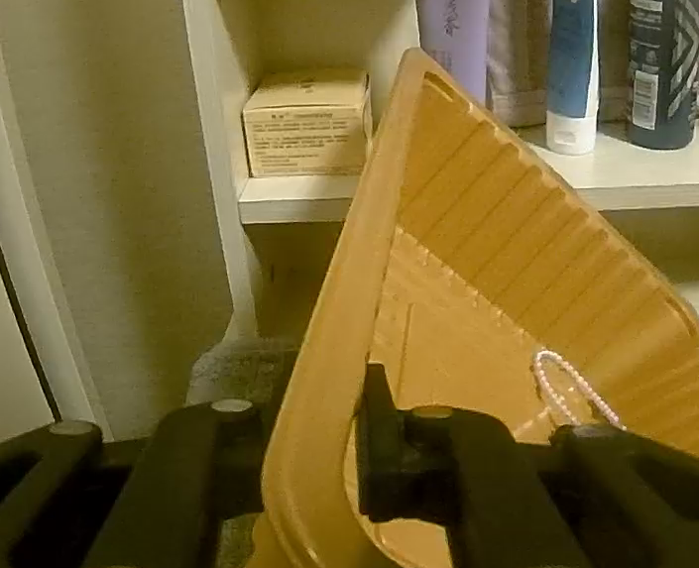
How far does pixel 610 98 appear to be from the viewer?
39.1 centimetres

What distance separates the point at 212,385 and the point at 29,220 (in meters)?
0.18

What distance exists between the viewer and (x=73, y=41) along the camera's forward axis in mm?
424

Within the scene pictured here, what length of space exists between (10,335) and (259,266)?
7.86 inches

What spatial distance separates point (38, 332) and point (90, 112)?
164mm

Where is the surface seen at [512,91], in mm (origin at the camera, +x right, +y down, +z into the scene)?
(93, -109, 402)

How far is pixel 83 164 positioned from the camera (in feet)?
1.54

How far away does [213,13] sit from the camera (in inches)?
12.84

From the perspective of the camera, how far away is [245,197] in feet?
1.24

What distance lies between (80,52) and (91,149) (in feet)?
0.22

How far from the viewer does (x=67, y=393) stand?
525mm

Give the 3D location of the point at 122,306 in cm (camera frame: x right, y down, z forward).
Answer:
(-16.7, 1.9, 52.6)

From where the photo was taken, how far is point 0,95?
0.41 m

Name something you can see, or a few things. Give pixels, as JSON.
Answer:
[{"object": "pearl bracelet", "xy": [571, 387]}, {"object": "orange plastic tray", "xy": [507, 243]}]

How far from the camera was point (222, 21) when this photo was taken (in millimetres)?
340
